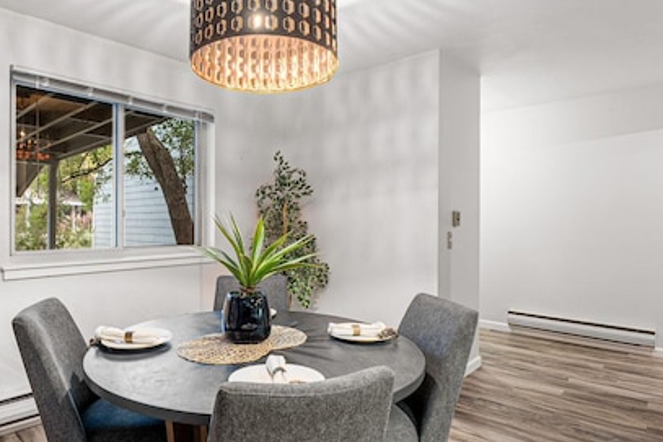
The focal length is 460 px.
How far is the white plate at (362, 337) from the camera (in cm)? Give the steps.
Edge pixels: (330, 337), (396, 334)
Actual size: about 26.6 cm
Size in pixels = sqrt((396 - 330)^2 + (337 - 334)^2) = 66 px
Depth = focal length * actual size / size in pixels = 460 * 26.6 / 66 = 185.4 cm
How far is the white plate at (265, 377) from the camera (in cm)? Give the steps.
Edge pixels: (228, 378), (323, 375)
Actual size: about 29.4 cm
Size in pixels = sqrt((323 - 228)^2 + (378 - 375)^2) = 95 px
Depth = focal length * actual size / size in pixels = 460 * 29.4 / 95 = 142.4 cm
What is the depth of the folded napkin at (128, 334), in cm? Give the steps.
Edge pixels: (94, 334), (171, 334)
Actual size: about 30.1 cm
Size in pixels = 171 - 94 = 77 px
Depth = focal length * actual size / size in pixels = 460 * 30.1 / 77 = 179.8 cm
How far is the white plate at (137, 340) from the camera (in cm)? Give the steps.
Edge pixels: (94, 338), (172, 338)
Actual size: about 29.6 cm
Size in pixels = 172 - 94 = 78 px
Depth = focal length * actual size / size in pixels = 460 * 29.6 / 78 = 174.6 cm
